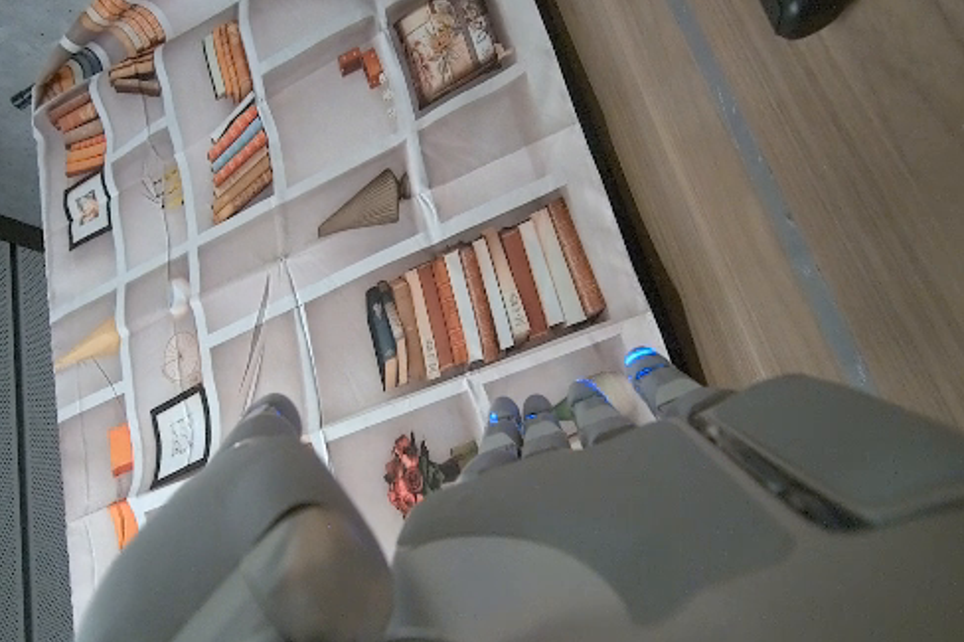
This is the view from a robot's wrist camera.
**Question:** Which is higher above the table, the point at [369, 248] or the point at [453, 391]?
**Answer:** The point at [369, 248] is higher.

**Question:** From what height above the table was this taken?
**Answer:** It's 13.1 cm up.

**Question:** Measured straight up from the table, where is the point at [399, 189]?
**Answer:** It's 24.1 cm up.

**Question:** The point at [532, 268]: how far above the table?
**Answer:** Its height is 11.9 cm.

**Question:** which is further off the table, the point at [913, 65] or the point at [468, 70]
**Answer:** The point at [468, 70] is higher.

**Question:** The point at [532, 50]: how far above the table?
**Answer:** Its height is 4.4 cm.

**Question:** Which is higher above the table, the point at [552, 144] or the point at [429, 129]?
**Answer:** It's the point at [429, 129].

